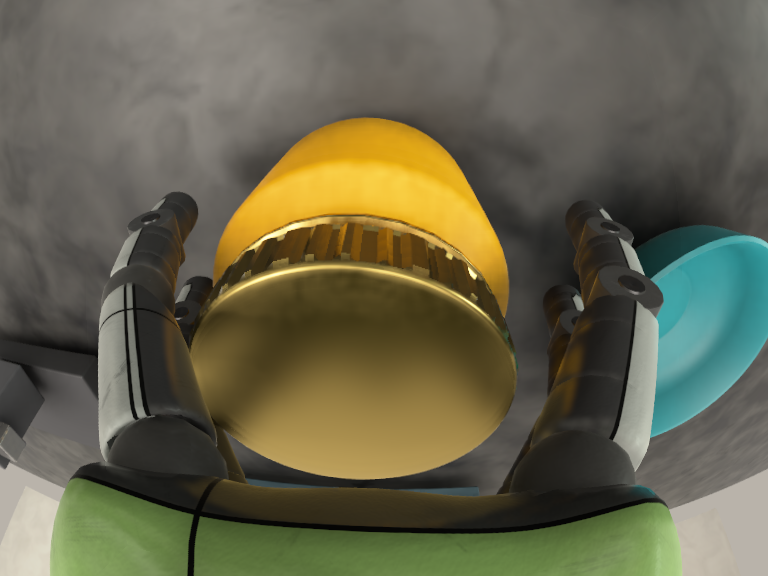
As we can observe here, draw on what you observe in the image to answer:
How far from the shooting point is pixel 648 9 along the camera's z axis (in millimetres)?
102

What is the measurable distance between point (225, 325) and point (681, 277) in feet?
0.749

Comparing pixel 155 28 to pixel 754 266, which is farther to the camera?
pixel 754 266

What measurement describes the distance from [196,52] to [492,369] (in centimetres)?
15.7

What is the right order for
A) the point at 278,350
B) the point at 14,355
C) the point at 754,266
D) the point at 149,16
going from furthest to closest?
the point at 14,355 → the point at 754,266 → the point at 149,16 → the point at 278,350

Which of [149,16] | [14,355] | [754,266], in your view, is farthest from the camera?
[14,355]

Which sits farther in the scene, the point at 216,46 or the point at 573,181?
the point at 573,181

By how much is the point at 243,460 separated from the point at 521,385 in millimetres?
242

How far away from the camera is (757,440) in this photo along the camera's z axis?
1.143 ft

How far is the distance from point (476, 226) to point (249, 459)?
0.983ft

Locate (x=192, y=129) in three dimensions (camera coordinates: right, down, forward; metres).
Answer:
(-0.083, -0.069, 0.140)

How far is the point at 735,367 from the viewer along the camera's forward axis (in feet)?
0.543

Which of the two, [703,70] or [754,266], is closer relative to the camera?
[703,70]

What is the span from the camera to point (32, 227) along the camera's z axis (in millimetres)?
164

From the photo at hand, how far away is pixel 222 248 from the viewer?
95 millimetres

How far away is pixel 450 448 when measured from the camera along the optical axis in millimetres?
93

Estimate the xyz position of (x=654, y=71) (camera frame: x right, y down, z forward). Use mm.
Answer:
(119, -96, 118)

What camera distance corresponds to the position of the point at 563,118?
0.136m

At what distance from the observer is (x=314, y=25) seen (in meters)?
0.118

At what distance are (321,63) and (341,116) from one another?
0.023m

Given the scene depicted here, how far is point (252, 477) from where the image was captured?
0.319 meters

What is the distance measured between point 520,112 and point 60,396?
0.353 meters

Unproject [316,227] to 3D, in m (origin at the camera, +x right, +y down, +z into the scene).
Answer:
(-0.013, -0.011, 0.070)
